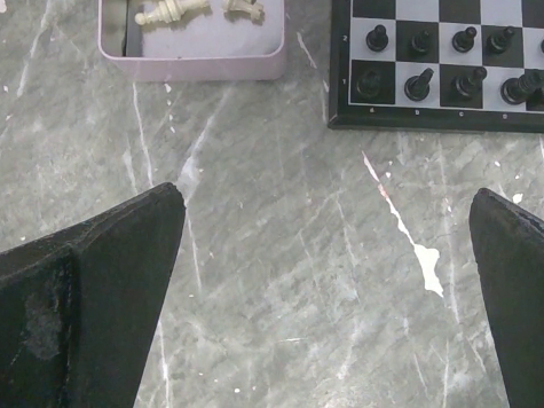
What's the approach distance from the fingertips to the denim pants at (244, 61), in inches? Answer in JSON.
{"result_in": null}

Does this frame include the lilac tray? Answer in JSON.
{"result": true}

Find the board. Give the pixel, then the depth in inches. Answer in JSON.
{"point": [513, 127], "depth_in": 13.8}

